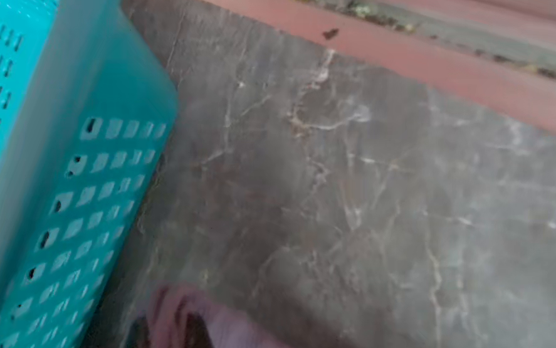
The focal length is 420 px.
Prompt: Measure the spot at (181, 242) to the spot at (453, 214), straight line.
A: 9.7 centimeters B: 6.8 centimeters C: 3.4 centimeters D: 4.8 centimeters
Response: A

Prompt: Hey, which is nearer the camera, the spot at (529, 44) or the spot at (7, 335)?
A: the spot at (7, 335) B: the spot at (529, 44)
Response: A

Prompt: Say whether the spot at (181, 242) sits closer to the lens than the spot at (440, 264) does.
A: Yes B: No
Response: B

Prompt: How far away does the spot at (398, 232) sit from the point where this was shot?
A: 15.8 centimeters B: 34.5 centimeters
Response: A

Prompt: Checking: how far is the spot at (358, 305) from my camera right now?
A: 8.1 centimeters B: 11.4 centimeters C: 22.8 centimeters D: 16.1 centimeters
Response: D

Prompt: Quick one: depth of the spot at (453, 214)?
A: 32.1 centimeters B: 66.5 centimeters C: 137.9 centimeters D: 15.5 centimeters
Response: D

